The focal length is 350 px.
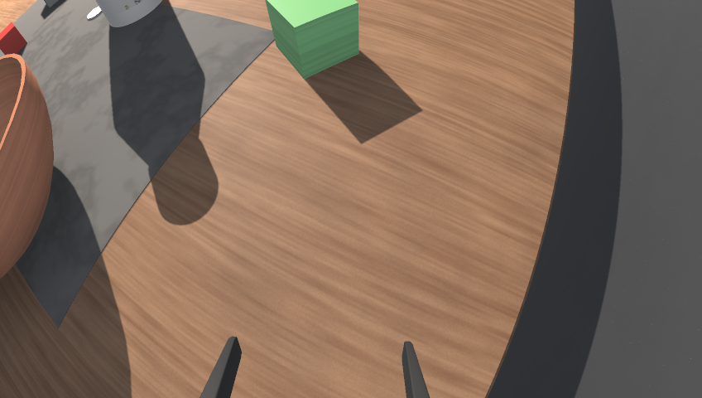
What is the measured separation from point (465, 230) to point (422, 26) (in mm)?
146

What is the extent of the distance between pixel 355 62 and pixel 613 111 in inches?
10.96

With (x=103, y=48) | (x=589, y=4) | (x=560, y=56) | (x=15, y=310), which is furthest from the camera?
(x=589, y=4)

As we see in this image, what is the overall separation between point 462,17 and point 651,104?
173 mm

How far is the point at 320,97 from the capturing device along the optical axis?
191 millimetres

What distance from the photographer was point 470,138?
0.177 metres

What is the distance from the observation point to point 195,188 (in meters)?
0.169

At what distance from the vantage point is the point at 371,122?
7.18 inches

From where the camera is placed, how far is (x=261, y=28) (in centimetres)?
22.0

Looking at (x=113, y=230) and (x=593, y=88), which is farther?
(x=593, y=88)

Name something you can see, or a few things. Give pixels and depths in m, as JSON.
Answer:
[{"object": "cube", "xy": [12, 40], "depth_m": 0.239}, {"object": "coin", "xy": [93, 13], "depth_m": 0.257}, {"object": "block", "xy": [314, 32], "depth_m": 0.172}]

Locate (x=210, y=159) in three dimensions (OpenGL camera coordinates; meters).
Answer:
(-0.075, 0.021, -0.176)

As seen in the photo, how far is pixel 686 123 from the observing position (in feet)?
0.493

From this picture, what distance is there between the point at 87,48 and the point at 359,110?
10.29 inches

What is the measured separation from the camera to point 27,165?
0.121 m

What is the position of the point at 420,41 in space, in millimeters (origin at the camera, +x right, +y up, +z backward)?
(45, 102, -210)

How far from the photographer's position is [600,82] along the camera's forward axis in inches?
13.39

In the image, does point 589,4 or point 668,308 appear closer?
point 668,308
